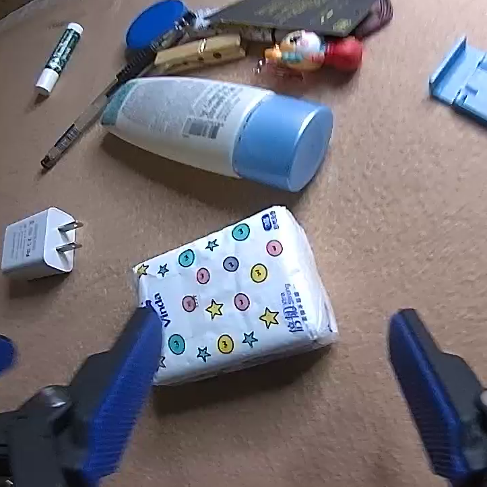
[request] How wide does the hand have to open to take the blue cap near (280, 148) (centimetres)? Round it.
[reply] 4 centimetres
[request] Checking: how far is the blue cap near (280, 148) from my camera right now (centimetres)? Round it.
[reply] 17 centimetres
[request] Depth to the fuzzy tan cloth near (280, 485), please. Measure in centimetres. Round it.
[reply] 14 centimetres
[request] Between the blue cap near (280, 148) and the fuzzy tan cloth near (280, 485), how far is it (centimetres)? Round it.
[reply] 14 centimetres
